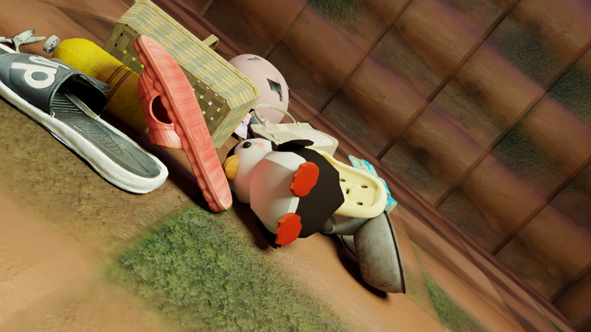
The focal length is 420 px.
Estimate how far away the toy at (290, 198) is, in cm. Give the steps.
Edges: (242, 140), (318, 231)
Real size ≈ 17.9 cm
Size in pixels = √((318 - 242)² + (231 - 140)²) = 119 px
Distance = focal length × real size / size in pixels = 420 × 17.9 / 119 = 63.2 cm
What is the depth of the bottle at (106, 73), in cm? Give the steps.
Edges: (52, 54), (145, 122)
Real size ≈ 16.2 cm
Size in pixels = √((145 - 52)² + (122 - 54)²) = 115 px
Distance = focal length × real size / size in pixels = 420 × 16.2 / 115 = 59.2 cm
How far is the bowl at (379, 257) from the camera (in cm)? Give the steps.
Edges: (384, 211), (403, 293)
Real size ≈ 14.7 cm
Size in pixels = √((403 - 384)² + (293 - 211)²) = 84 px
Distance = focal length × real size / size in pixels = 420 × 14.7 / 84 = 73.5 cm
